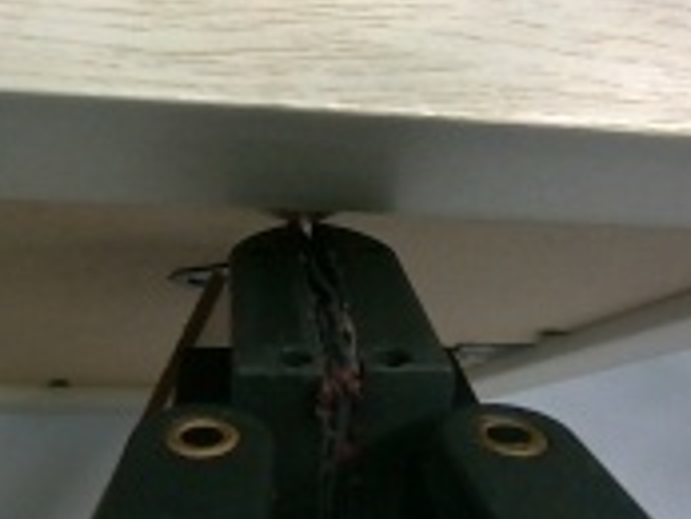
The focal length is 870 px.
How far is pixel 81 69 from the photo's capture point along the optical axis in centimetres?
6.6

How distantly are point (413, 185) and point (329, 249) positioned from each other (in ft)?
0.064

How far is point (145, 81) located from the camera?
0.068m

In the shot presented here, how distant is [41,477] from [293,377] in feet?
0.568

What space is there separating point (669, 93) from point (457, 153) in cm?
2.1

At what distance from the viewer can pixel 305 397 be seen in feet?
0.261

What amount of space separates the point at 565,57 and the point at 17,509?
192 mm

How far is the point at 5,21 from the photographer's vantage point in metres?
0.066

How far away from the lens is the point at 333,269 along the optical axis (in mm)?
100

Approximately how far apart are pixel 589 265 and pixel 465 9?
0.114m

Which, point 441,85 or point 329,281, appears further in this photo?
point 329,281

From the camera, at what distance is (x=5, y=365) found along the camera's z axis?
0.214 metres

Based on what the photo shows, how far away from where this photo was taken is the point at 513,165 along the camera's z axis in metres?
0.087

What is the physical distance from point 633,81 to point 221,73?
0.129 feet

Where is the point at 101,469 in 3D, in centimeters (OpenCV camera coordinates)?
(-6.8, 5.8, 23.3)

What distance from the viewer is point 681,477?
29.2 cm

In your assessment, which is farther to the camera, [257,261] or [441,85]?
[257,261]

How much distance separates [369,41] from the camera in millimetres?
76

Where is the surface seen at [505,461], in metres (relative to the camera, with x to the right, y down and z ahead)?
(0.012, 0.016, 0.072)

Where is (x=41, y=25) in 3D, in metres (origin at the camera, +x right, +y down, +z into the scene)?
(-0.024, -0.019, 0.067)
